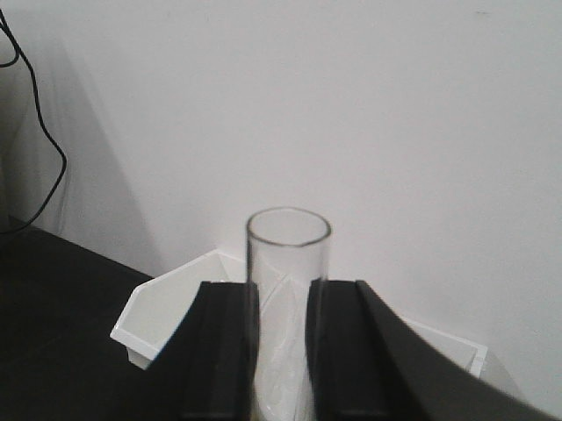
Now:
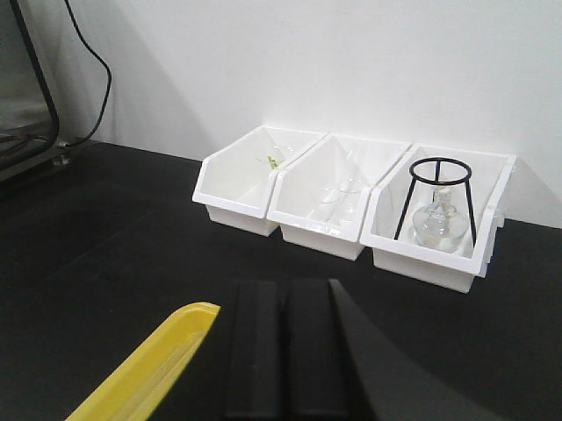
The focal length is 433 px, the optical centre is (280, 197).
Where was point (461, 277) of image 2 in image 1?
out of view
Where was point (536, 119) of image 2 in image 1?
[513, 313]
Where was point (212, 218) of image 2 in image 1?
[130, 360]
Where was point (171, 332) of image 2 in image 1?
out of view
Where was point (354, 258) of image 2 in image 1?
out of view
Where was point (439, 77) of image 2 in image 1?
[410, 244]
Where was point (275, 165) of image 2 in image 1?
hidden
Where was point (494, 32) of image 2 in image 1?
[472, 211]
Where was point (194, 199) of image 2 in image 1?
[112, 336]
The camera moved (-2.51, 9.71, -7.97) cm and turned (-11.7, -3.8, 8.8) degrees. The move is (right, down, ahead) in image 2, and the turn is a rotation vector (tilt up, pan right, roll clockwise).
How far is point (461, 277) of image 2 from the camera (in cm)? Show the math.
Same point in image 1: out of view, so can't triangulate
Estimated depth ≈ 56.0 cm
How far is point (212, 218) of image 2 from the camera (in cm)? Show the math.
Same point in image 1: (130, 360)
Lens distortion: small
Corrected for the turn = (130, 360) rotated by (11.7, 3.8, -8.8) degrees = (187, 280)
Disparity in y = 280 - 218 = 62 px
Pixels from centre = 280 - 197 = 83 px
Depth = (focal length · move down - pixels from centre · move ahead) / disparity = (433 · 9.71 - 83 · (-7.97)) / 62 = (4204.43 - (-661.51)) / 62 = 4865.94 / 62 = 78.5 cm
